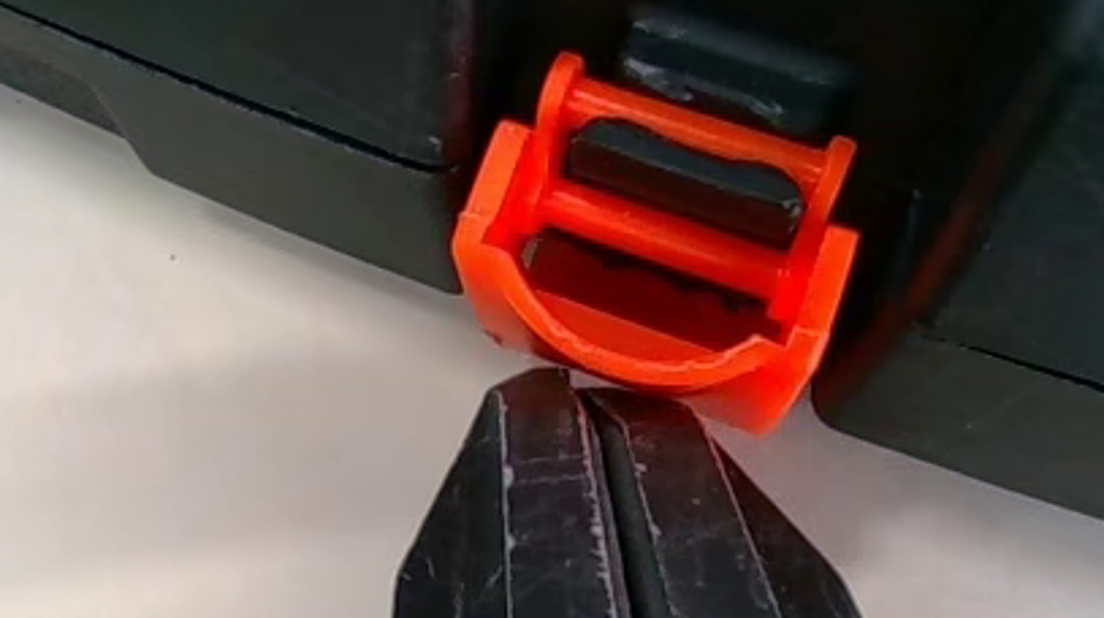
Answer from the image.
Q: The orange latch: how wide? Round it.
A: around 3 cm
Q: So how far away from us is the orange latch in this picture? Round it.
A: around 9 cm
